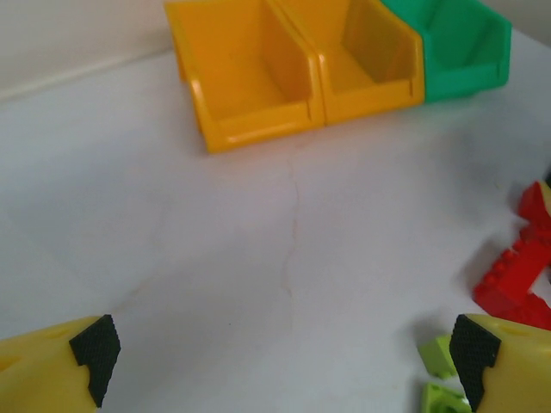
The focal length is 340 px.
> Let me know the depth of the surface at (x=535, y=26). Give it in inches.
21.5 inches
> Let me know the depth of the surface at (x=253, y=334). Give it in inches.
9.8 inches
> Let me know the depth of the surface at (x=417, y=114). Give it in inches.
15.8 inches
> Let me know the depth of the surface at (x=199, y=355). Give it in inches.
9.4 inches
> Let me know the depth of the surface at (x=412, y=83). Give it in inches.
14.1 inches
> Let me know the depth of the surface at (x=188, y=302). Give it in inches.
10.2 inches
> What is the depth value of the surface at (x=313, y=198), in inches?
12.7 inches
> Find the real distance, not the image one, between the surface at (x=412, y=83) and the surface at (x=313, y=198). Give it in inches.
6.7 inches
